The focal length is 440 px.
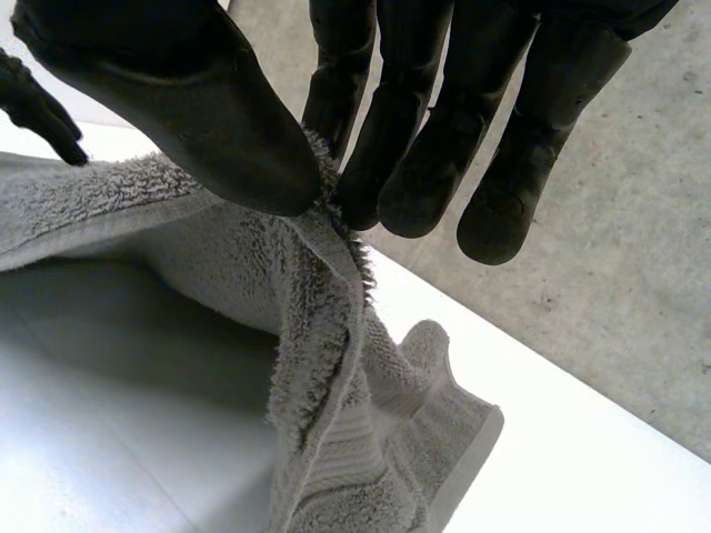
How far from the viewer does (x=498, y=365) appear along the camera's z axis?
23.32 inches

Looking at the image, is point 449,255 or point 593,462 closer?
point 593,462

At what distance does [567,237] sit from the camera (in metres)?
0.61

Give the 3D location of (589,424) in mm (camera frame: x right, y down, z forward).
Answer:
(297, 202, 542)

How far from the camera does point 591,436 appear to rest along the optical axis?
522 millimetres

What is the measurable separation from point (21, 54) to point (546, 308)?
0.85 meters

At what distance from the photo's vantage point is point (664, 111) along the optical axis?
541 millimetres

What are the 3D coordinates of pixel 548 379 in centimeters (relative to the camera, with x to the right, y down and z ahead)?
(27.2, 16.1, 60.3)

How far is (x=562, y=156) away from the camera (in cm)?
60.6

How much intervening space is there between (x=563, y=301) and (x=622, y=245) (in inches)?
4.24

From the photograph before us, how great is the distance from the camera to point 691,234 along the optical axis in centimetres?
54.3

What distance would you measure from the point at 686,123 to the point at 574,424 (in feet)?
1.29

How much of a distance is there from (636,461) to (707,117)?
418 mm

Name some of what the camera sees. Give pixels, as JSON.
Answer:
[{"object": "cloth", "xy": [323, 334]}]

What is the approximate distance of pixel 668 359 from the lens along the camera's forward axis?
0.57 m

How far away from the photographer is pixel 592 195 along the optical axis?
1.944 ft

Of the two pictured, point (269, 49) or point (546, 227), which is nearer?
point (546, 227)
